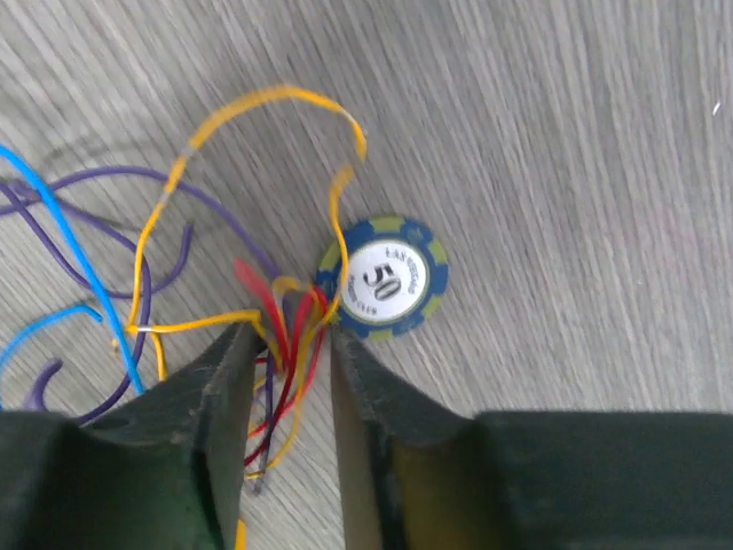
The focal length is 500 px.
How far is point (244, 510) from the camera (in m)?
0.185
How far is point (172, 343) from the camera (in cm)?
15.1
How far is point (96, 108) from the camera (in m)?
0.121
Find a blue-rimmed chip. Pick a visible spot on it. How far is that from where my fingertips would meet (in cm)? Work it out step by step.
Where the fingertips would meet: at (290, 332), depth ~ 14.9 cm
Blue-rimmed chip: at (393, 289), depth ~ 15.1 cm
Forward = object depth - fingertip depth = 15.1 - 14.9 = 0.2 cm
Right of the fingertips ~ 3.1 cm
Down from the fingertips ~ -1.3 cm
Total distance = sqrt(forward**2 + right**2 + down**2) = sqrt(0.2**2 + 3.1**2 + (-1.3)**2) = 3.4 cm
